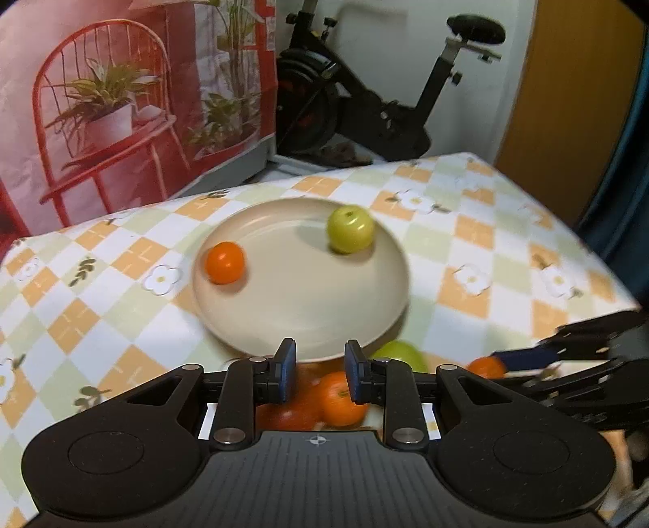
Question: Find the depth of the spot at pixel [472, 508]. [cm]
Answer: 3.6

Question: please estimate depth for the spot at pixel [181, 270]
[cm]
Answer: 29.2

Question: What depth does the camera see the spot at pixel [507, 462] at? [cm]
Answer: 4.4

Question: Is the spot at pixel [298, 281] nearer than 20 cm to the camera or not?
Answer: no

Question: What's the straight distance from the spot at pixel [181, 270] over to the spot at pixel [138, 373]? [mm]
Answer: 118

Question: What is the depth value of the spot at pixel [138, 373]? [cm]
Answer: 21.3

